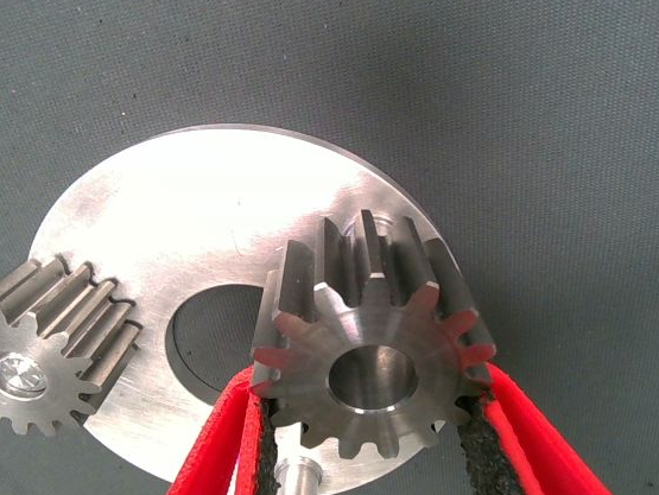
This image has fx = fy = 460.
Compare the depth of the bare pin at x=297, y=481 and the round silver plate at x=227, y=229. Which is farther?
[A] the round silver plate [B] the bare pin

[B]

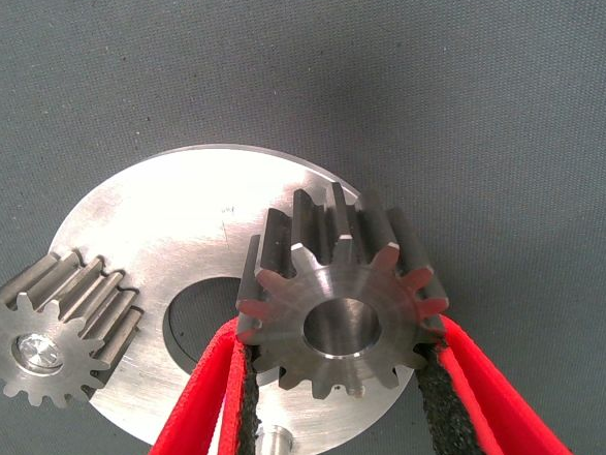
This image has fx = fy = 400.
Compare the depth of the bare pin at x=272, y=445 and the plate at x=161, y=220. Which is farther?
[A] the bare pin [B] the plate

[A]

